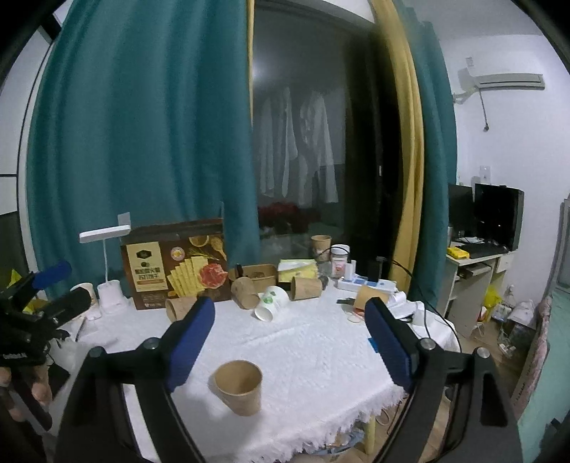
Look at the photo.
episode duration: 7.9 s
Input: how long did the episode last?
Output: The episode lasted 7.9 s.
Input: I'm trying to tell which is farther from the camera, the brown paper cup at 239,387 or the biscuit box at 175,265.
Output: The biscuit box.
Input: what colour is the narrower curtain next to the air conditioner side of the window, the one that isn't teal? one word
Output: yellow
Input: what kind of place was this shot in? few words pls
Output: an indoor room with tall curtains
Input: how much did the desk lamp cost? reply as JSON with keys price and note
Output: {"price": null, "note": "can't tell the lamp's price from a photo"}
